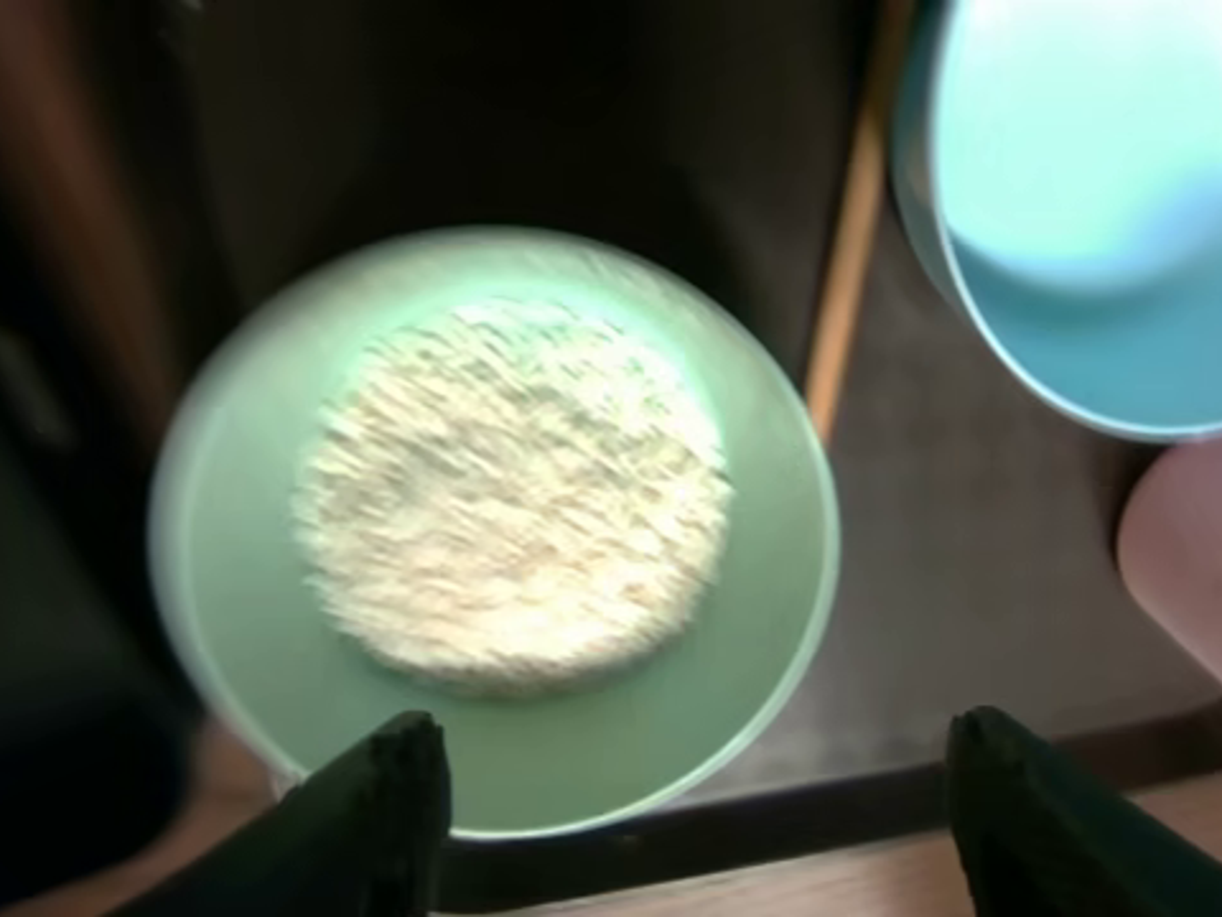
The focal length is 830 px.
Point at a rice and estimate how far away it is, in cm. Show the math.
Location: (512, 500)
Opposite edges: (327, 416), (703, 586)
Size in pixels = sqrt((703 - 327)^2 + (586 - 416)^2) = 413 px
True size ≈ 9.2 cm
Distance = focal length * true size / size in pixels = 830 * 9.2 / 413 = 18.5 cm
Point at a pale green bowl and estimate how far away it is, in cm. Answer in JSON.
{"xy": [574, 760], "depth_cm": 17.8}
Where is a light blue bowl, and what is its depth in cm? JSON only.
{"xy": [1179, 360], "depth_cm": 17.8}
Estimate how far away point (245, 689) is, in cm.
15.3
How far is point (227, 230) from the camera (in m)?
0.168
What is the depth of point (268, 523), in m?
0.165
